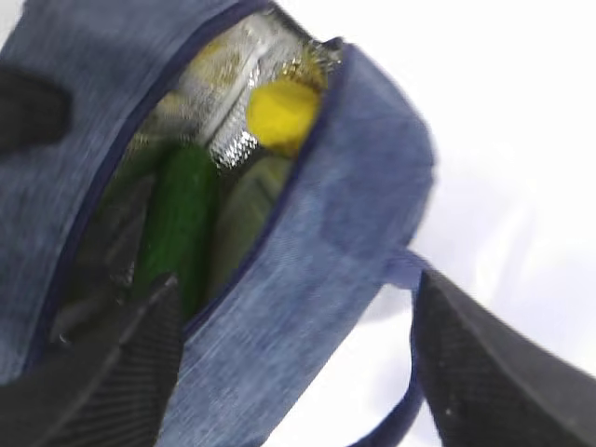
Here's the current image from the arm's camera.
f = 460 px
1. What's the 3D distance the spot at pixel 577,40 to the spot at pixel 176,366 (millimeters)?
334 millimeters.
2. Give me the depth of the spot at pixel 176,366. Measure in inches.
4.5 inches.
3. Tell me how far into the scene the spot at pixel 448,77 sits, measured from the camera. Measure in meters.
0.341 meters.
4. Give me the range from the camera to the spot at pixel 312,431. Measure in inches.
12.8 inches.
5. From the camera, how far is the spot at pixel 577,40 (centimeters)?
31.4 centimeters.
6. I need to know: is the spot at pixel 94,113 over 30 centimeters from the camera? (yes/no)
No.
